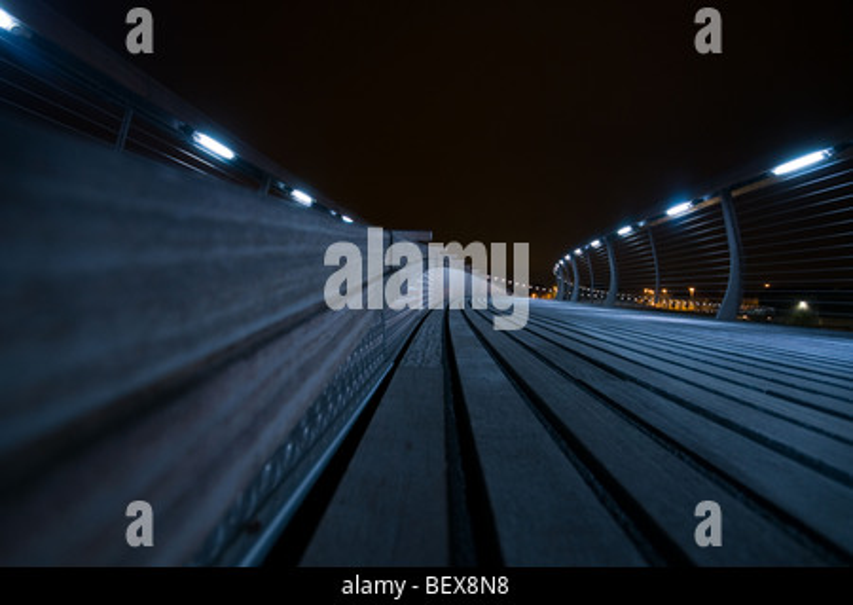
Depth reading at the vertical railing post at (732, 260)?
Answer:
342 centimeters
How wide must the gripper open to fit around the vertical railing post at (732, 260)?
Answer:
12 centimeters
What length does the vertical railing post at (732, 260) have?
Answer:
115 centimeters
